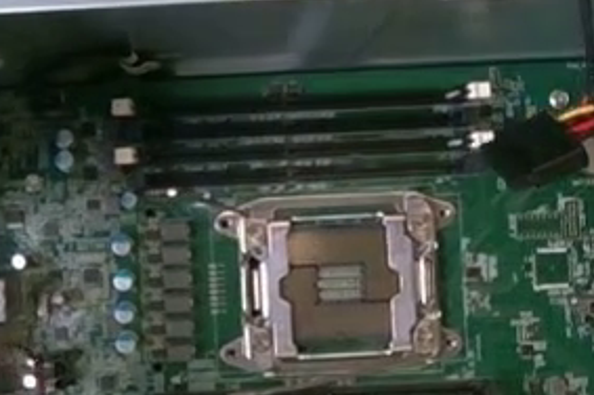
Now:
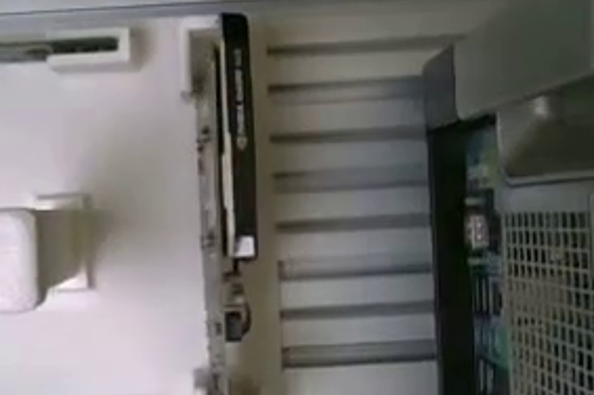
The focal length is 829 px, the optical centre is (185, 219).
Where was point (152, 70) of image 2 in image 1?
out of view
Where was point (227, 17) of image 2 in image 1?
out of view
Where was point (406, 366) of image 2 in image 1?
out of view
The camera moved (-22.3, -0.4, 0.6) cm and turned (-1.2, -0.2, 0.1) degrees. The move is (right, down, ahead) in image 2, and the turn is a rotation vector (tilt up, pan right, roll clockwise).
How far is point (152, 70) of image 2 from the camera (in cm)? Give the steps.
Same point in image 1: out of view, so can't triangulate
Depth by eye: about 36.9 cm
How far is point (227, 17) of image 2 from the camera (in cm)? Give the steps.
Same point in image 1: out of view, so can't triangulate
Depth by eye: about 30.3 cm
